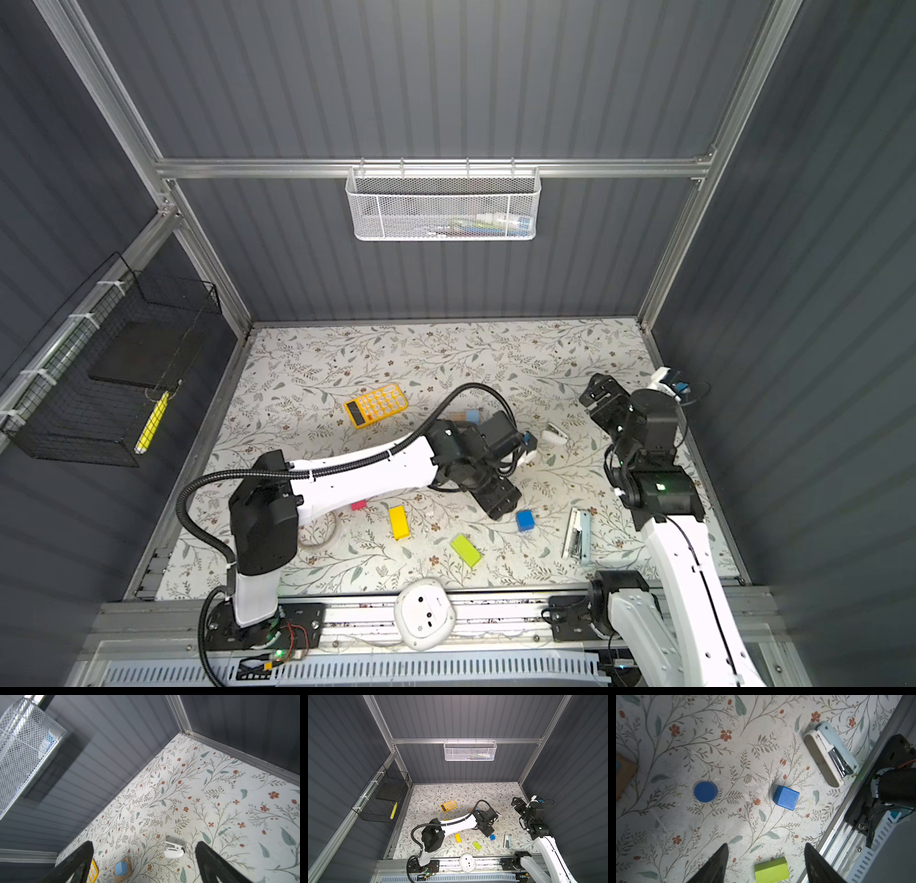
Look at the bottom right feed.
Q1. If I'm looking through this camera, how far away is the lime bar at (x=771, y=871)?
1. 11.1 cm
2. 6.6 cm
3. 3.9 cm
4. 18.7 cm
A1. 4.

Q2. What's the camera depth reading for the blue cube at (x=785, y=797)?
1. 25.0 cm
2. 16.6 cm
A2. 2.

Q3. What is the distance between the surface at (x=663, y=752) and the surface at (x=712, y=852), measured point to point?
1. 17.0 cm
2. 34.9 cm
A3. 1.

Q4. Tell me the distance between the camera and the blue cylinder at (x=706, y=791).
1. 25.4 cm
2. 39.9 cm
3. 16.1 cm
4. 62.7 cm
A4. 3.

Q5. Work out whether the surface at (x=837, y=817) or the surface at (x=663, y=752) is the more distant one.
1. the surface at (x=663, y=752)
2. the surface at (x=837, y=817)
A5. 2.

